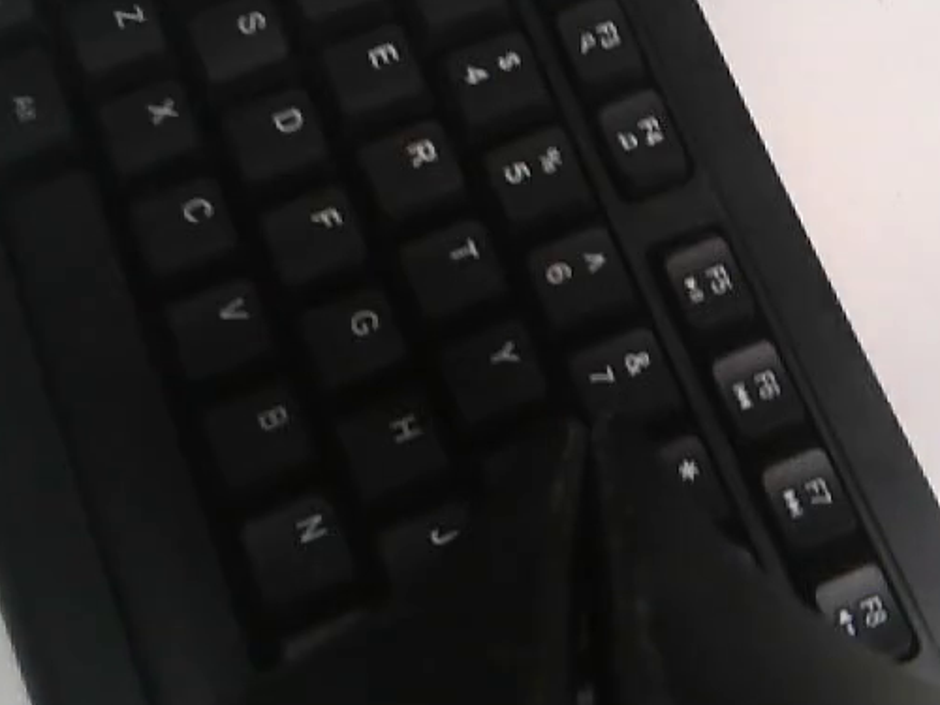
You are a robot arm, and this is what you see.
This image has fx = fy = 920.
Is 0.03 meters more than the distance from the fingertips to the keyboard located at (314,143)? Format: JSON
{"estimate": false}
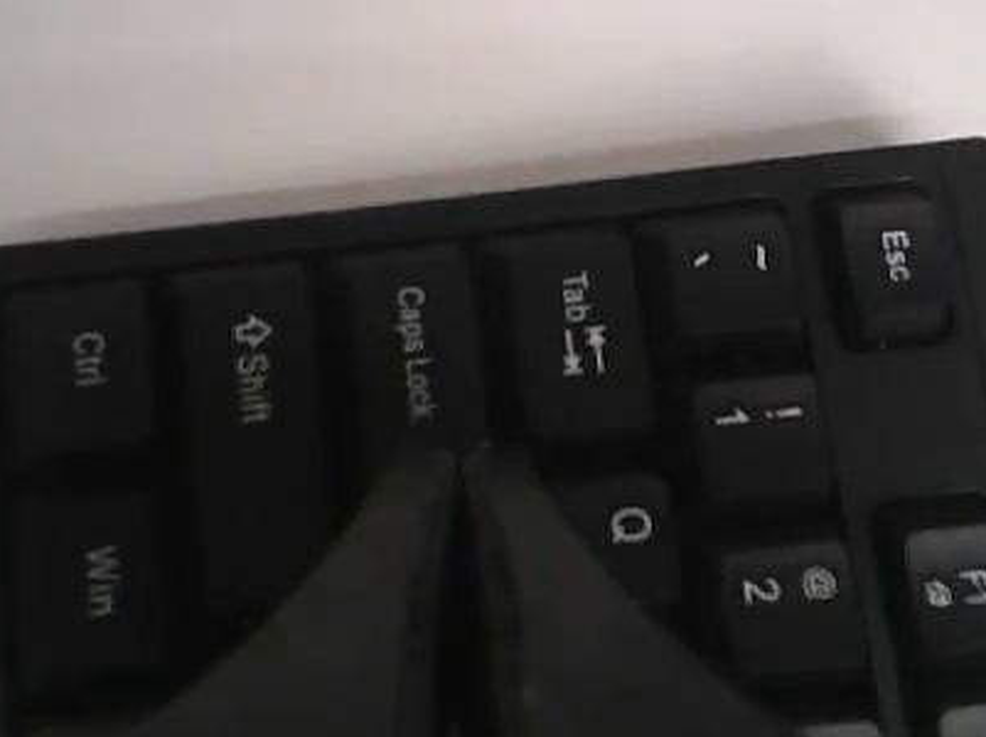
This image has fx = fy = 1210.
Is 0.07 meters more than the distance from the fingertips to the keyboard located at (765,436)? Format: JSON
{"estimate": true}
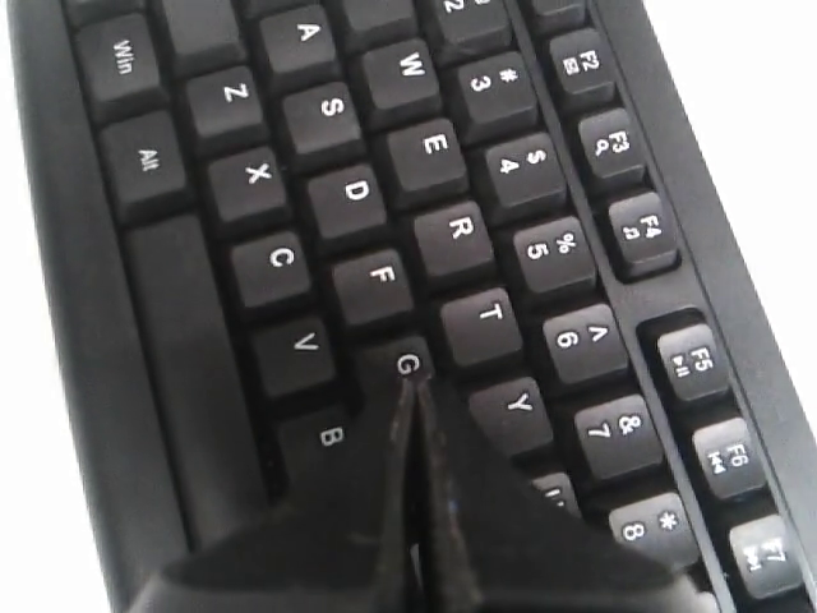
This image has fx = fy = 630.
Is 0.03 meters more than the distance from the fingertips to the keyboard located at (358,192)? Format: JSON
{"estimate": false}
